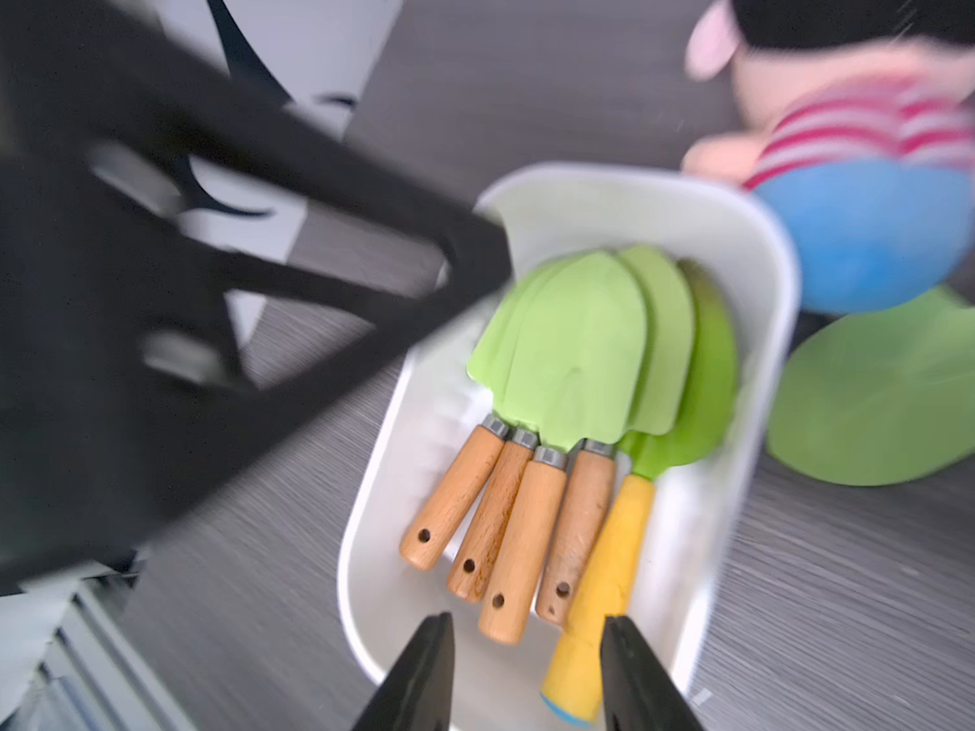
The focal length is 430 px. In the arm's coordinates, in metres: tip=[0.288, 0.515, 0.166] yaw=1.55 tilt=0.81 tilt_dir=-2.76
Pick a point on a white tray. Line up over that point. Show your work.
White tray: at (609, 187)
Spot straight below the gripper: (631, 576)
Error right in the picture ≈ 0.003 m
Error up in the picture ≈ 0.169 m
Picture right, in the arm's axes = (cos(yaw), sin(yaw)) = (cos(1.55), sin(1.55)) = (0.021, 1.000)
Picture up, in the arm's axes = (-sin(yaw), cos(yaw)) = (-1.000, 0.021)
Move = error right · picture right + error up · picture up = 0.003 · (0.021, 1.000) + 0.169 · (-1.000, 0.021) = (-0.169, 0.007) m
Target = tip + move = (0.288, 0.515) + (-0.169, 0.007) = (0.119, 0.522) m
Distance to move = √((-0.169)² + 0.007²) = 0.169 m
Lined up before the move (within 0.02 m)? 0.169 ≥ 0.02, so no
